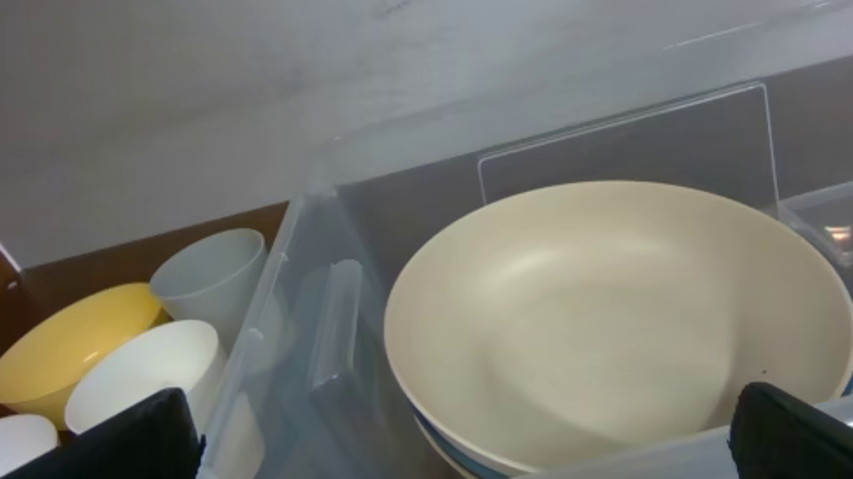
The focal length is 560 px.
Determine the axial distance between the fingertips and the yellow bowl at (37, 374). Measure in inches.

9.4 in.

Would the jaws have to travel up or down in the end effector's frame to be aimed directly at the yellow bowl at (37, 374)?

Down.

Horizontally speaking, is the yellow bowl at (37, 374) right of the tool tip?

No.

